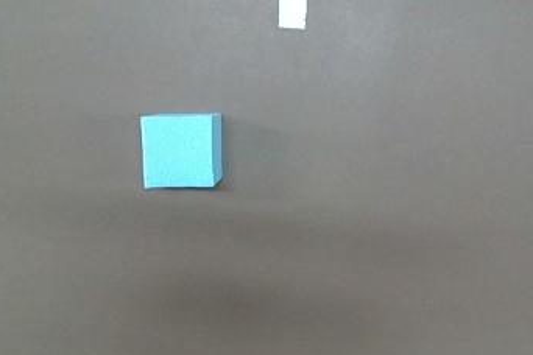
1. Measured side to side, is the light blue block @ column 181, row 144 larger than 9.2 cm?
No
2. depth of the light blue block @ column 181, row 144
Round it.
50 cm
